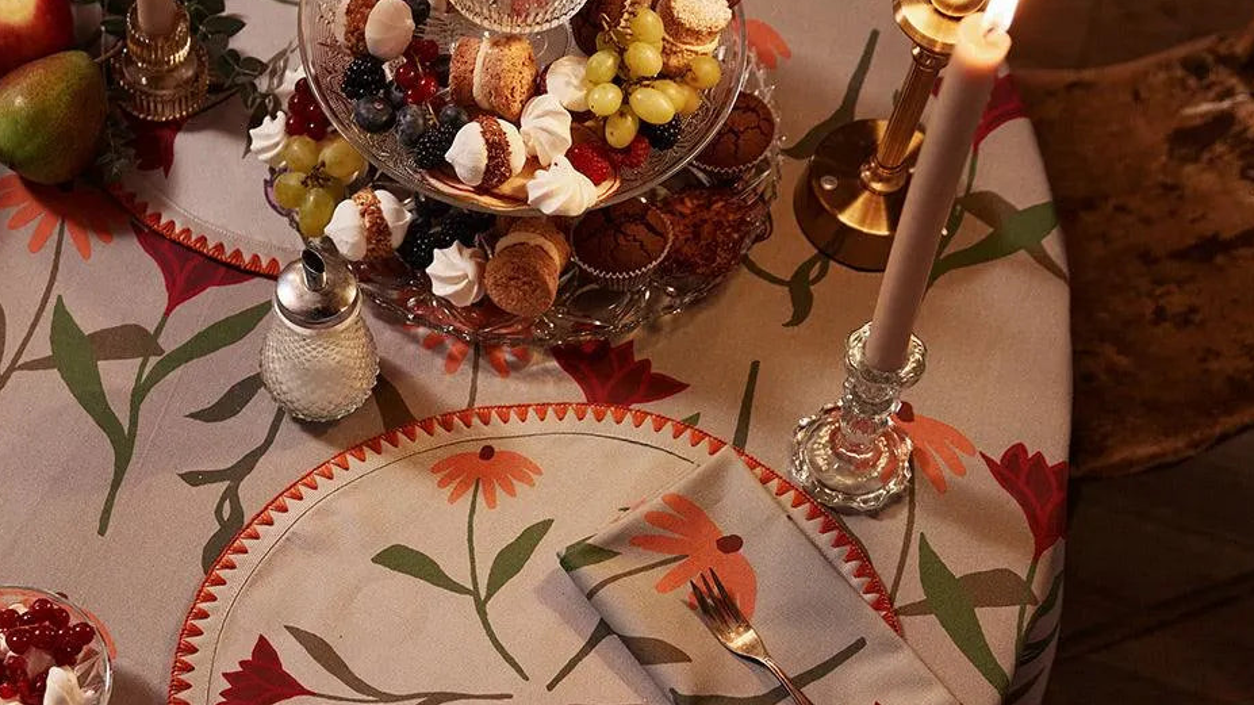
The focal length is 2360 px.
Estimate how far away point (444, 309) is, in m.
1.29
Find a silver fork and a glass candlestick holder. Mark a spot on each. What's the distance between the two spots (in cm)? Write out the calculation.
Silver fork: at (755, 650), depth ≈ 120.8 cm
Glass candlestick holder: at (858, 435), depth ≈ 126.6 cm
Offset across the image ≈ 12.7 cm
Depth offset = 126.6 - 120.8 = 5.8 cm
Distance = sqrt(offset across the image^2 + depth offset^2) = sqrt(12.7^2 + 5.8^2) = 14.0 cm
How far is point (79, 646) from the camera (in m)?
1.16
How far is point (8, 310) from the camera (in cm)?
128.4
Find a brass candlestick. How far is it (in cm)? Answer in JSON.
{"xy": [888, 146], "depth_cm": 135.3}
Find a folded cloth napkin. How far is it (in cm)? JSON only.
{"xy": [809, 654], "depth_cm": 121.2}
